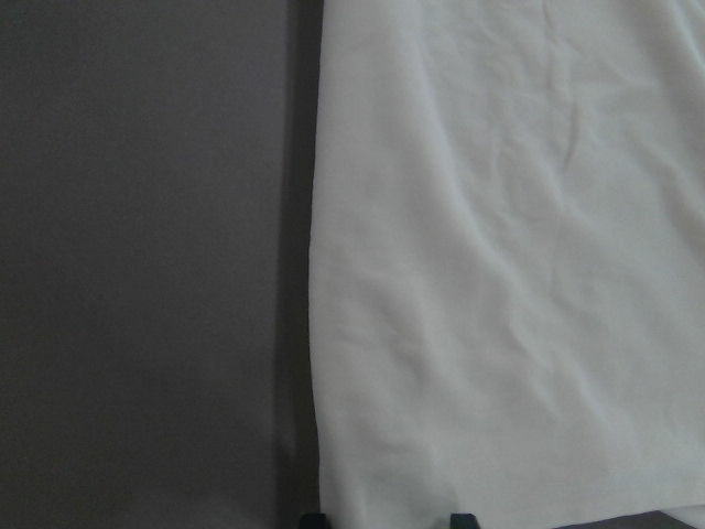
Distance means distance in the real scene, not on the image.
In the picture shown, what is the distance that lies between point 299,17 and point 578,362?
154 mm

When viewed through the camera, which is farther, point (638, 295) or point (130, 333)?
point (638, 295)

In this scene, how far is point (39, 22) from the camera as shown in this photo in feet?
0.460

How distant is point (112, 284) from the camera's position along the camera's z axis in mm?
142

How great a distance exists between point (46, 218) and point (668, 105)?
23.0 centimetres

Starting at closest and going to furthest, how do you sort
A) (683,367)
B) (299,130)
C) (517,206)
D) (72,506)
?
(72,506) < (299,130) < (517,206) < (683,367)

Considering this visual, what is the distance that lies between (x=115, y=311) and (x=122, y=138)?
1.93 inches

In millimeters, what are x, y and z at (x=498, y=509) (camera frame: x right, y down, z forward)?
(48, 80, 168)

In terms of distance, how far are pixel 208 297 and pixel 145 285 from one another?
17 millimetres

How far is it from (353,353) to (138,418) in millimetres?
64

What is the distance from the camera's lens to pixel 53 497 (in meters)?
0.134

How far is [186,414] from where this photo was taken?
0.480 feet

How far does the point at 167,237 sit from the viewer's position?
0.148 meters

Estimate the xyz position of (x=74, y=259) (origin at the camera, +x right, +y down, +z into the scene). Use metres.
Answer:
(-0.076, -0.002, 0.140)

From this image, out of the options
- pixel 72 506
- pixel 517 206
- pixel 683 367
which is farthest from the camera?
pixel 683 367

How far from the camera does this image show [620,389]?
0.194 metres

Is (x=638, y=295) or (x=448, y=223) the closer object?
(x=448, y=223)

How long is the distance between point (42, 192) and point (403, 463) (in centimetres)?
12.9

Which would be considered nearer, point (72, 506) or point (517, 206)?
point (72, 506)

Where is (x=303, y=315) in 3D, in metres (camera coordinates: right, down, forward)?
(-0.015, 0.015, 0.159)

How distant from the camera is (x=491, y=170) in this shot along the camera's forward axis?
18.1 centimetres

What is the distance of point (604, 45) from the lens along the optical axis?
7.91 inches

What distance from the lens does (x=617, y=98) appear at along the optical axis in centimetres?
20.2
